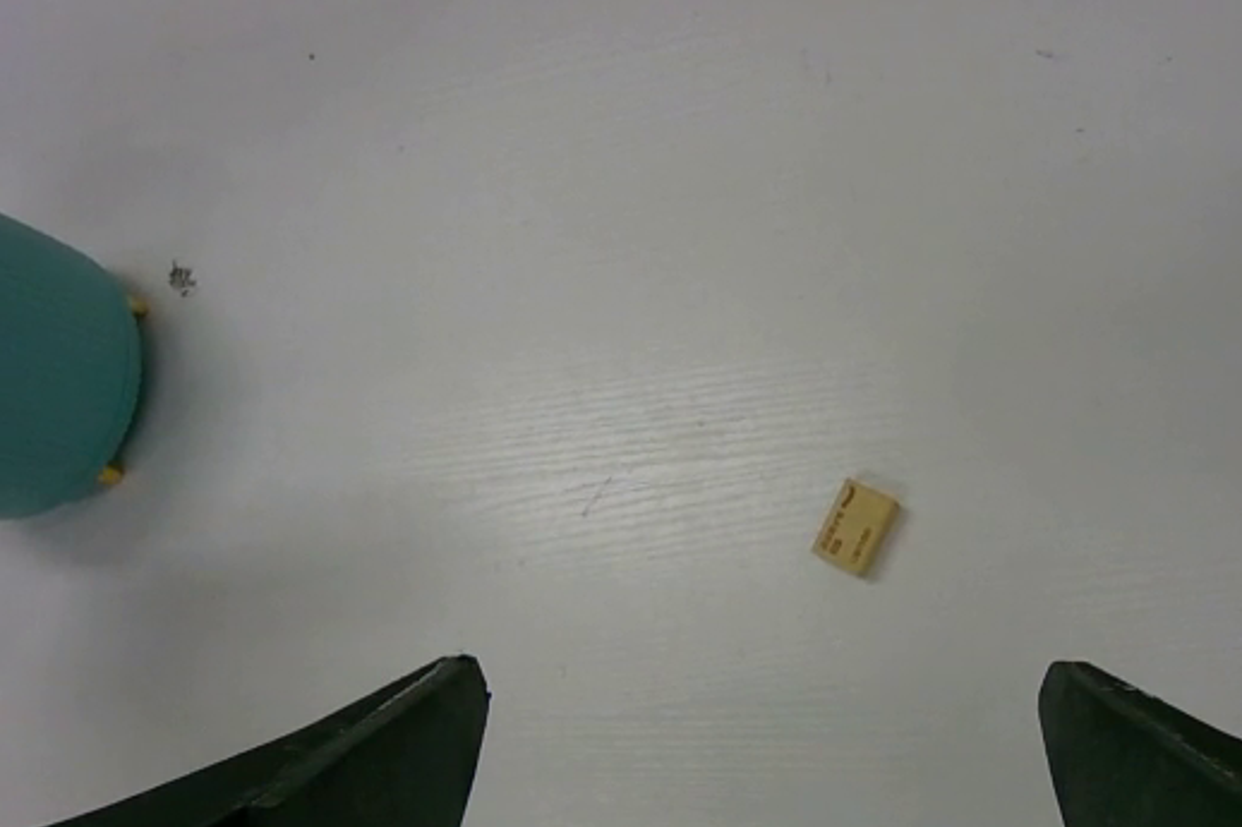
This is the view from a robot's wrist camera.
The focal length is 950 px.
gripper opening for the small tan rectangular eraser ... 2.2 cm
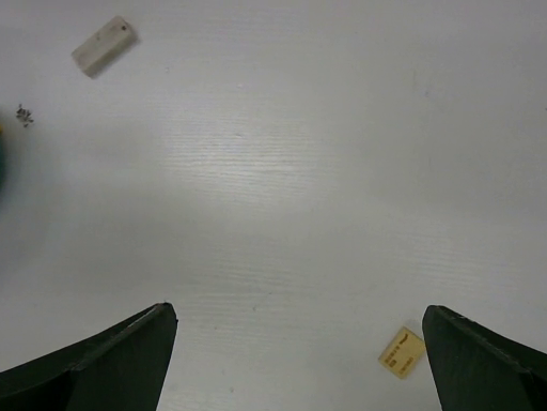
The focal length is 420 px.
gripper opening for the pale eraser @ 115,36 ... 2.7 cm
